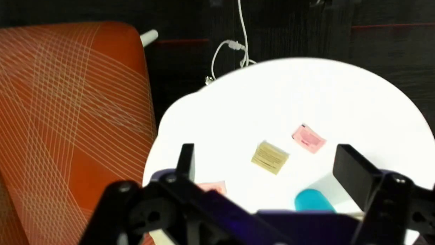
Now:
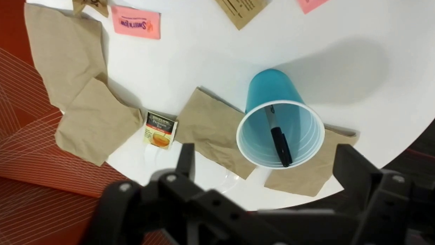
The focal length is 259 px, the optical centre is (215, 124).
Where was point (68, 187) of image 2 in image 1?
out of view
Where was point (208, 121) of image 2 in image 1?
hidden
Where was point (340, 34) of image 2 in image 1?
hidden
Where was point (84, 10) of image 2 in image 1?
hidden
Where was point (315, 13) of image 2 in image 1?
[320, 152]
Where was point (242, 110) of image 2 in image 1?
hidden
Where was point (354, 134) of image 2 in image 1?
hidden
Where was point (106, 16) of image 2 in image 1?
hidden
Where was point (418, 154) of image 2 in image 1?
out of view
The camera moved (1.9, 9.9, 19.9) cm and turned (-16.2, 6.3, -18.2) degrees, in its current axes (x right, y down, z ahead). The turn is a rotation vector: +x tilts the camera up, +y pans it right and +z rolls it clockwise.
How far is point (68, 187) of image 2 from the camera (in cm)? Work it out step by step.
In image 1: out of view, so can't triangulate
Depth by eye ≈ 96.9 cm
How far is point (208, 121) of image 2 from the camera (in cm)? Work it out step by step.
In image 1: hidden, so can't triangulate
Depth by eye ≈ 42.0 cm
